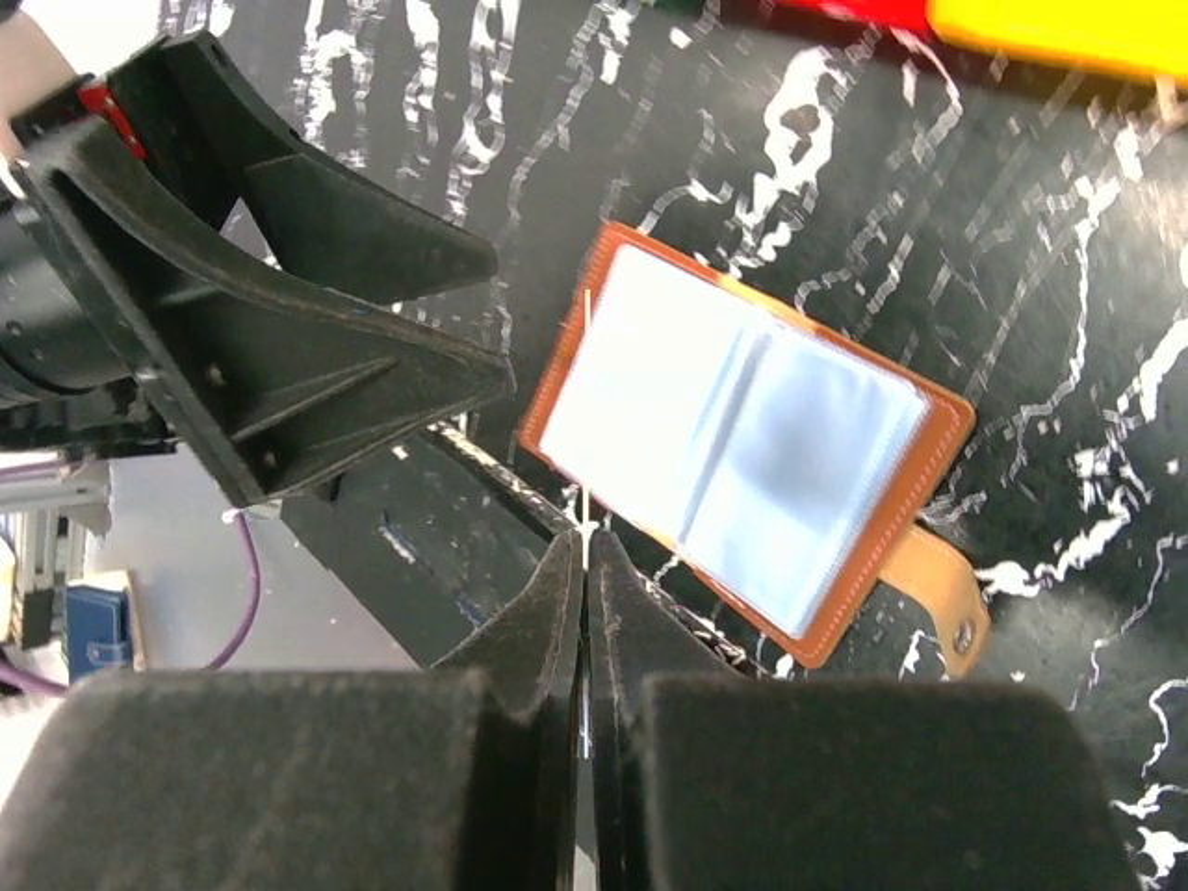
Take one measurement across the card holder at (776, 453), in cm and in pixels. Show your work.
Physical size ≈ 17.9 cm
Edges: (554, 359), (972, 577)
Apparent size = √((972 − 554)² + (577 − 359)²) = 471 px
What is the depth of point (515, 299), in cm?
33.6
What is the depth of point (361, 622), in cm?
44.3
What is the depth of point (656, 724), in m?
0.035
